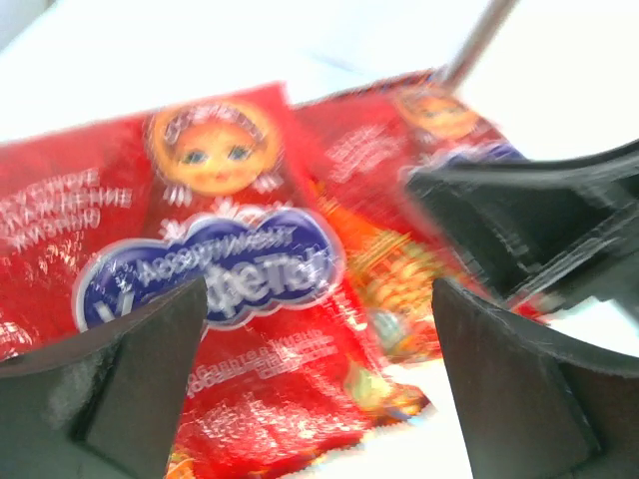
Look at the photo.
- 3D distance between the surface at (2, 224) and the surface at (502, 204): 21.4 centimetres
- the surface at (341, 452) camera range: 19.0 centimetres
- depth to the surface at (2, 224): 15.8 centimetres
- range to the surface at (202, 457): 17.1 centimetres
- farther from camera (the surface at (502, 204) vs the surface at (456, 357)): the surface at (502, 204)
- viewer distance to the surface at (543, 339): 8.6 centimetres
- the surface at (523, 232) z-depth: 17.4 centimetres
